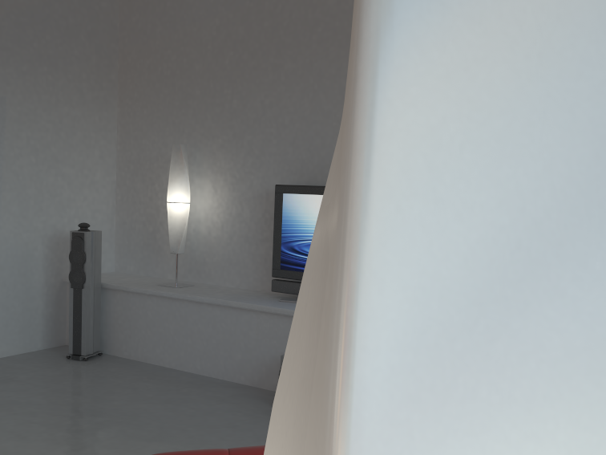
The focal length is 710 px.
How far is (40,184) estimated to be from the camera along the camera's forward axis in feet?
20.6

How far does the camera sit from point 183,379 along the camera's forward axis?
5.59m

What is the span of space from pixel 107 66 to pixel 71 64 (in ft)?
1.40

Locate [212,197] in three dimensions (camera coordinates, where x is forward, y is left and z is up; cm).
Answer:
(640, 82, 27)

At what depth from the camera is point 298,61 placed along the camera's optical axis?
5.89 m

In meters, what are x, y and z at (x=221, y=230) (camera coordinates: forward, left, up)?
(6.35, 0.73, -0.03)

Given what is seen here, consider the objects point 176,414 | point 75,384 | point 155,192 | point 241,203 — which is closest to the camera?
point 176,414

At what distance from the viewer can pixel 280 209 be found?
5.72m

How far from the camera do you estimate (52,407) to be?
15.5 feet

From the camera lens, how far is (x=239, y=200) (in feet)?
20.5

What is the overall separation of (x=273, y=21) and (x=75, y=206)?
250 cm

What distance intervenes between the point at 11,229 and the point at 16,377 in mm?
1330

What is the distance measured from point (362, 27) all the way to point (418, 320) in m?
0.13

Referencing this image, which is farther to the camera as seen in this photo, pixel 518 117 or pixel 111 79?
pixel 111 79

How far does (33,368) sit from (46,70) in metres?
2.60

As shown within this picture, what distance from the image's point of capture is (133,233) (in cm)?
692

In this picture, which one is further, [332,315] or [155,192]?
[155,192]

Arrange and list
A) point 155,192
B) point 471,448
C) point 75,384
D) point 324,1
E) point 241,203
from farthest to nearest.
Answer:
point 155,192
point 241,203
point 324,1
point 75,384
point 471,448

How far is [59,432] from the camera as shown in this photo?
4.25m

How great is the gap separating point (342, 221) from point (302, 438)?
0.11 m

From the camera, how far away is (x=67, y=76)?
646cm

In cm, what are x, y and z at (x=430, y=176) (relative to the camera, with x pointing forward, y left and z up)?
(29, -5, 2)

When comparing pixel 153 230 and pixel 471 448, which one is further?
pixel 153 230
